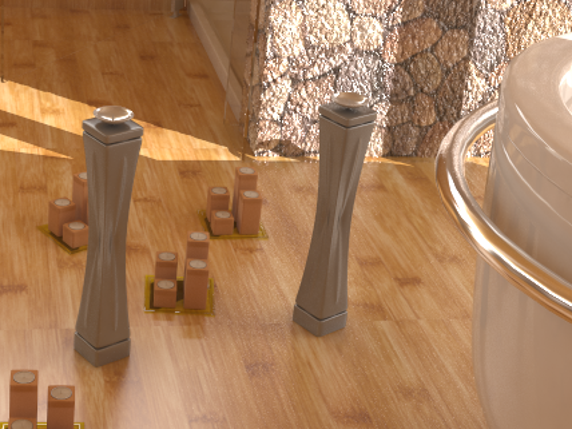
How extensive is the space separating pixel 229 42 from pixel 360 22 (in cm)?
96

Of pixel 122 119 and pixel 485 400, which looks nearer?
pixel 485 400

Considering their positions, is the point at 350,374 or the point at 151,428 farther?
the point at 350,374

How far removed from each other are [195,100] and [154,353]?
129cm

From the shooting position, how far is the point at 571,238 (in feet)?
4.82

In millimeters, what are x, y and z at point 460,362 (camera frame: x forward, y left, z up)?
(2296, -329, -280)

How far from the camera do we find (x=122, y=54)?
3.63m

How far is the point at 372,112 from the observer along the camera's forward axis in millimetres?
2151

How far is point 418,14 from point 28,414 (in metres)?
1.51

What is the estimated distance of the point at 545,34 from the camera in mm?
3038

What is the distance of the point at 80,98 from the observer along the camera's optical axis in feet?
10.8

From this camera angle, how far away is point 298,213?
9.14 ft

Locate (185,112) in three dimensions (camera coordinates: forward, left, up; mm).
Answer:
(3261, 279, 281)

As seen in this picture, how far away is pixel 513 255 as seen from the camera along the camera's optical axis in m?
1.46

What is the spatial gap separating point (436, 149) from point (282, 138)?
42 centimetres

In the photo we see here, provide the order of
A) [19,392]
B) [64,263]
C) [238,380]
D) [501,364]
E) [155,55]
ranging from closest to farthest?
[501,364] → [19,392] → [238,380] → [64,263] → [155,55]

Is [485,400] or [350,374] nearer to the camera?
[485,400]

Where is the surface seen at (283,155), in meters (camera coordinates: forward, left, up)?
(3.03, 0.01, 0.15)

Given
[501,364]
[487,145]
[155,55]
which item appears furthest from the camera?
[155,55]

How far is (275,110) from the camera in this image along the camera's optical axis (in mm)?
2963

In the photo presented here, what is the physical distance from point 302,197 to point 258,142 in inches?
8.6

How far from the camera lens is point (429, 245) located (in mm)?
2714

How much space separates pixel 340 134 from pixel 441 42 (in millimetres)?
939
